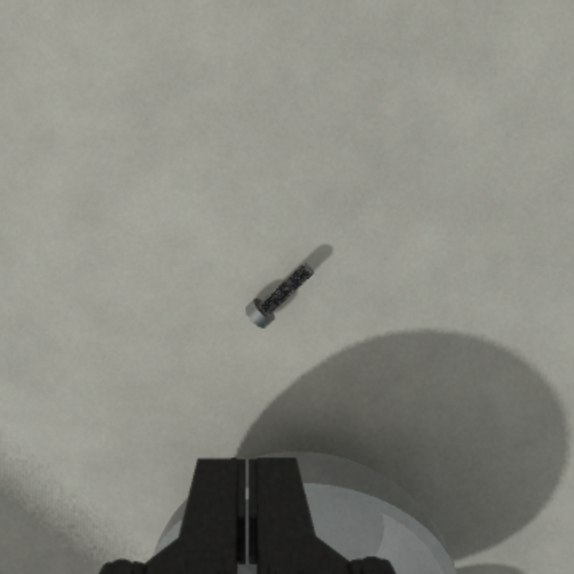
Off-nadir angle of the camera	25°
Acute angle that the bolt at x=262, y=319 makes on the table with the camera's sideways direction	46°
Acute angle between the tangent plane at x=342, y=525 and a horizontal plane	0°
